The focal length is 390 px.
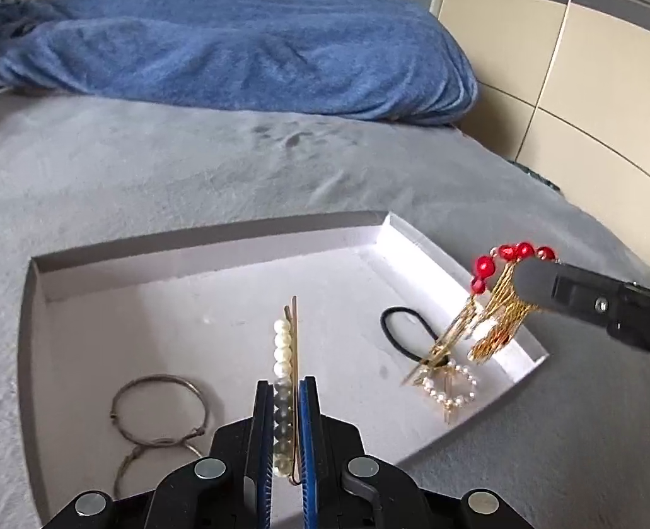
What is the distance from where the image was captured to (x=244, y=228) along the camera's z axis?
27.4 cm

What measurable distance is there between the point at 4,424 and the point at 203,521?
6.11 inches

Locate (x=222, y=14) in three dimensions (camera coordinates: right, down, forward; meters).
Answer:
(-0.252, -0.678, 0.860)

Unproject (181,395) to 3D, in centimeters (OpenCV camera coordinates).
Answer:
(-7.4, 6.8, 18.5)

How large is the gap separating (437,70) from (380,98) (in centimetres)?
19.8

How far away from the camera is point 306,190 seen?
0.45m

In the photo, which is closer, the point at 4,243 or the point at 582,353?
the point at 4,243

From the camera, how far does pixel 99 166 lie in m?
0.39

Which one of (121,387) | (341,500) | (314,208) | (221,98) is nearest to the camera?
(341,500)

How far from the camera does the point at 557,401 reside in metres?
0.25

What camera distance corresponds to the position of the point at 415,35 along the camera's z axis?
0.92 meters

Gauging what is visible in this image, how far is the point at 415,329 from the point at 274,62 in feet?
2.55

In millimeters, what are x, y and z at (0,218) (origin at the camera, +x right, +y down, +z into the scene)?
(-296, -51, 265)

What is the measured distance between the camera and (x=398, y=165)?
64.0 cm

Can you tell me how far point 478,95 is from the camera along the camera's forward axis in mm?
1003

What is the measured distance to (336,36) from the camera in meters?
0.91

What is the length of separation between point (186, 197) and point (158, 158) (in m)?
0.11

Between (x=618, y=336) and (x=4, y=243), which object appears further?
(x=4, y=243)

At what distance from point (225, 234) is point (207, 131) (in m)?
0.36

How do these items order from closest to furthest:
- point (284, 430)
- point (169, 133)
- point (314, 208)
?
point (284, 430)
point (314, 208)
point (169, 133)

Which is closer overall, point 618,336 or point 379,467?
point 379,467

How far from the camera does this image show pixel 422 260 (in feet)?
1.07

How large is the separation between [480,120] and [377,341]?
1698 millimetres
